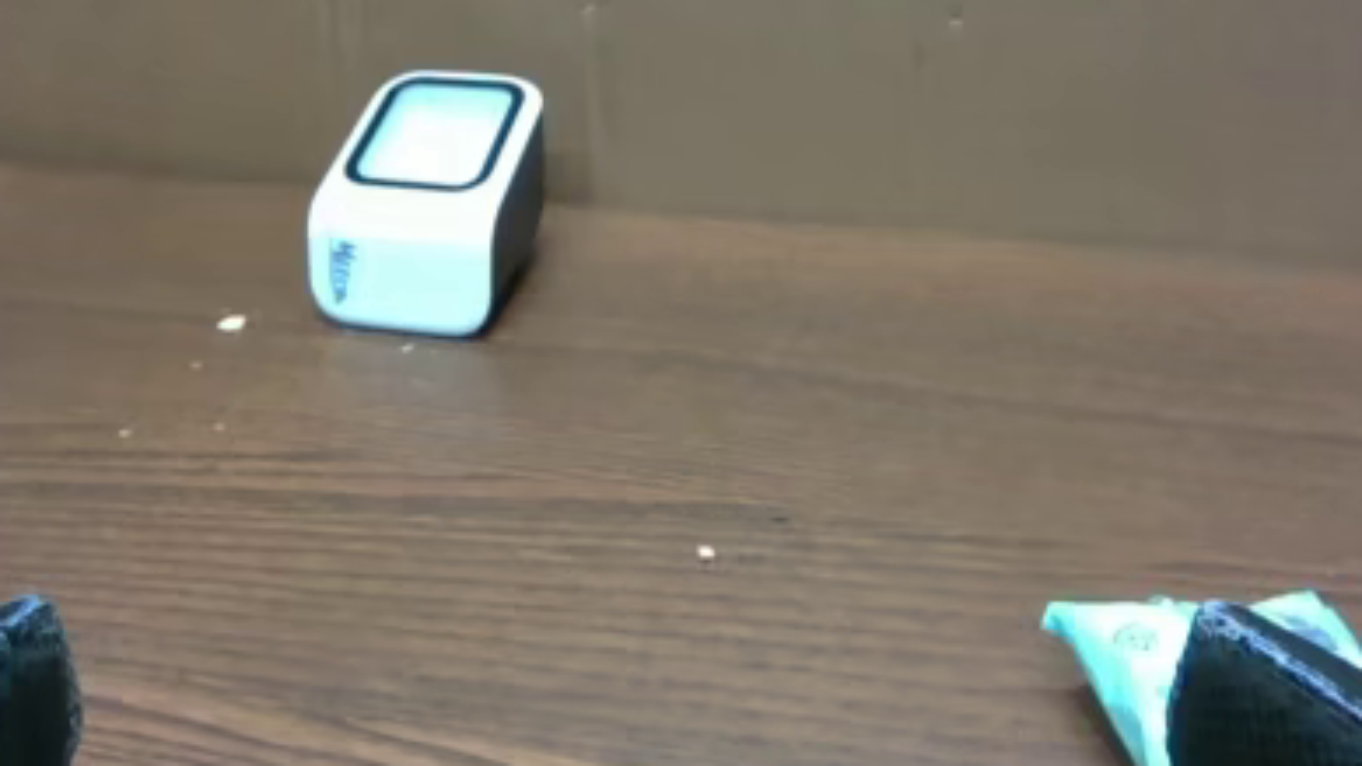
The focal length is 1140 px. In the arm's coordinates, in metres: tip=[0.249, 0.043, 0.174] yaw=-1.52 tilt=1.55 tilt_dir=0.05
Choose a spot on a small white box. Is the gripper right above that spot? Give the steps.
Small white box: at (432, 197)
Going straight down, the gripper lands: below the image
Gap right in the image ≈ -0.088 m
Gap up in the image ≈ 0.402 m
Image right, in the arm's axes = (cos(yaw), sin(yaw)) = (cos(-1.52), sin(-1.52)) = (0.051, -0.999)
Image up, in the arm's axes = (-sin(yaw), cos(yaw)) = (0.999, 0.051)
Move = gap right · image right + gap up · image up = -0.088 · (0.051, -0.999) + 0.402 · (0.999, 0.051) = (0.397, 0.108) m
Goal = tip + move = (0.249, 0.043) + (0.397, 0.108) = (0.646, 0.151) m
Length of the move = √(0.397² + 0.108²) = 0.411 m
Lined up (within 0.02 m)? 0.411 ≥ 0.02, so no
